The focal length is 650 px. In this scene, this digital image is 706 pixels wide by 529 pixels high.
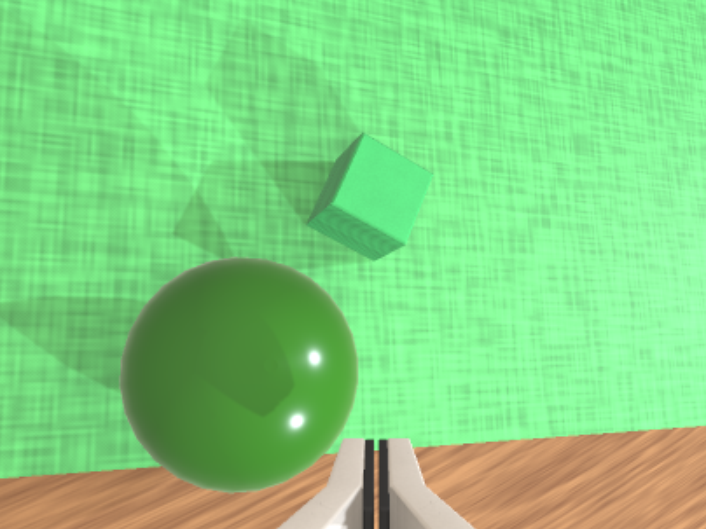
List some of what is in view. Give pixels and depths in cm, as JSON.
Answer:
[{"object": "cube", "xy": [371, 198], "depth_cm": 22.0}, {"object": "ball", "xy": [238, 374], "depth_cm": 15.7}]

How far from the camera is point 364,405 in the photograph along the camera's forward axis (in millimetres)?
236

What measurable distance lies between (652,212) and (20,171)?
26.7 centimetres

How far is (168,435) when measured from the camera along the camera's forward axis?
16.1 cm

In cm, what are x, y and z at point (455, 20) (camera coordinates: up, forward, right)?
(10.7, 28.5, 4.5)

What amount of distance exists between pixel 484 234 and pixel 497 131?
0.048 meters

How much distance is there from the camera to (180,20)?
240mm

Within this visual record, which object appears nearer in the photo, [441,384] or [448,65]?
[441,384]

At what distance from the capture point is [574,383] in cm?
27.0

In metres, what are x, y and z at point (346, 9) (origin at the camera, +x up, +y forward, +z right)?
(0.104, 0.266, -0.002)

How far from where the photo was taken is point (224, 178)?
23.4 cm

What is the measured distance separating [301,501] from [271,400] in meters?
0.080

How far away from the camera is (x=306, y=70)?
0.254 m

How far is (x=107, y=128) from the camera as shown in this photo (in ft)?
0.731

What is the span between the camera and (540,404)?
0.262 m

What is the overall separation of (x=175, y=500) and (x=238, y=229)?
92 mm
